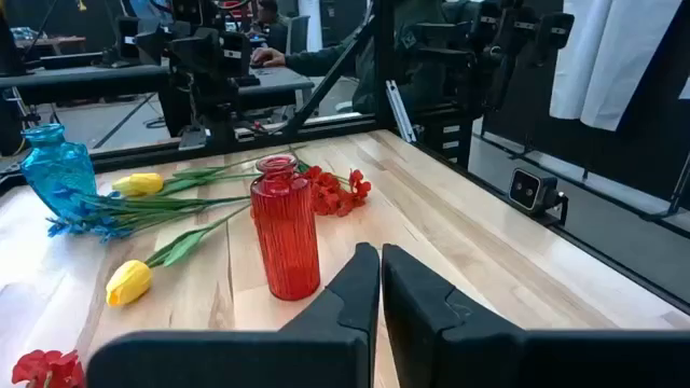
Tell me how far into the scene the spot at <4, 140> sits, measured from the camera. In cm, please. 91.0
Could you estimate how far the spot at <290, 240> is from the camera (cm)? 30.4
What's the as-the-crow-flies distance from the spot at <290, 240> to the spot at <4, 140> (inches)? 41.8
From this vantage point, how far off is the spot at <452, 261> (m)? 0.370
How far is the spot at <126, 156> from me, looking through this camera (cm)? 68.6
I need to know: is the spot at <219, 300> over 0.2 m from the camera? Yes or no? yes
